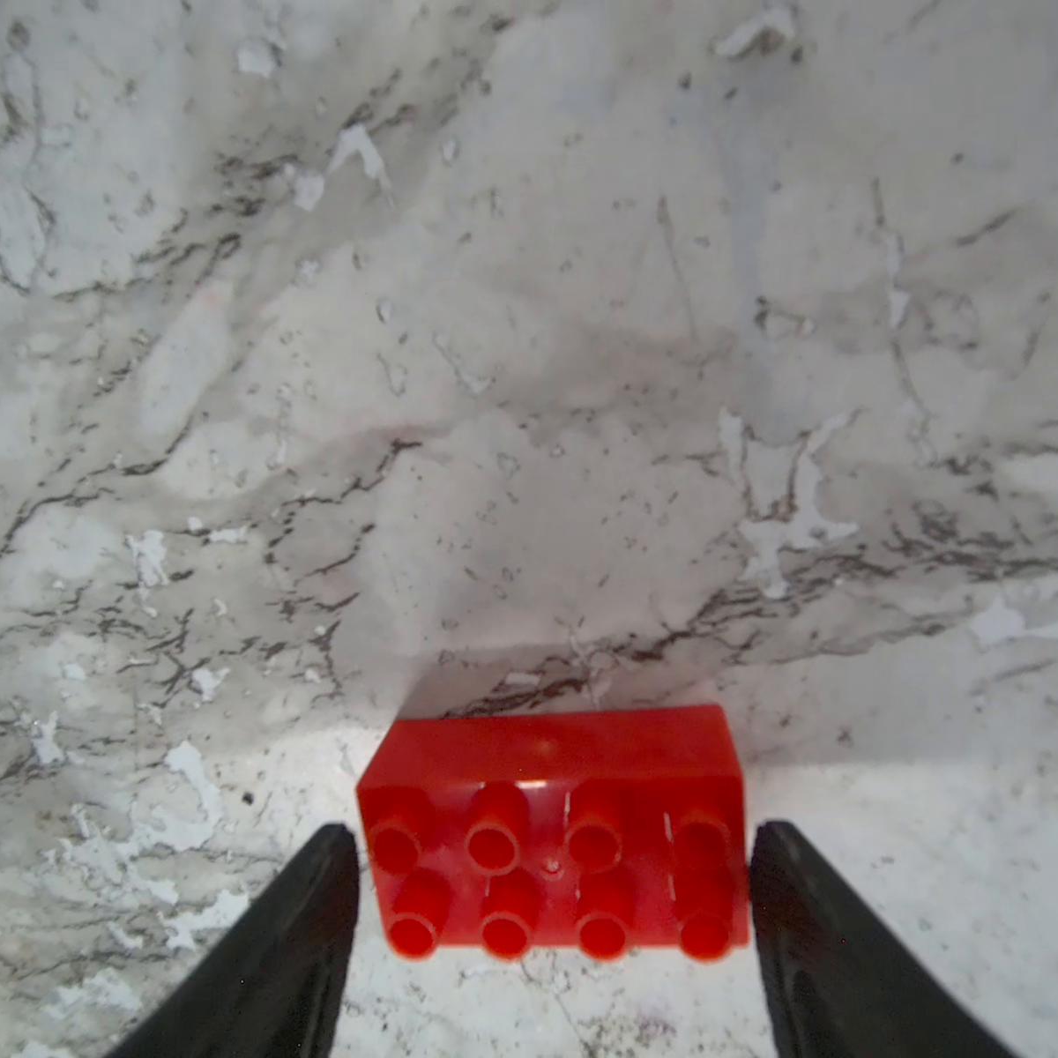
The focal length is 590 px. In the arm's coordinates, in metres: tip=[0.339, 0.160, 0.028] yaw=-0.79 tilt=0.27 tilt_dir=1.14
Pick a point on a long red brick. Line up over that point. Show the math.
Long red brick: pixel (553, 805)
Spot straight below the gripper: (541, 860)
Gap right in the picture ≈ 0.002 m
Gap up in the picture ≈ 0.009 m
Picture right, in the arm's axes = (cos(yaw), sin(yaw)) = (cos(-0.79), sin(-0.79)) = (0.704, -0.710)
Picture up, in the arm's axes = (-sin(yaw), cos(yaw)) = (0.710, 0.704)
Move = gap right × picture right + gap up × picture up = 0.002 × (0.704, -0.710) + 0.009 × (0.710, 0.704) = (0.008, 0.005) m
New position = tip + move = (0.339, 0.160) + (0.008, 0.005) = (0.347, 0.165) m
Distance to move = √(0.008² + 0.005²) = 0.009 m
Lined up to begin with (within 0.02 m)? 0.009 < 0.02, so yes
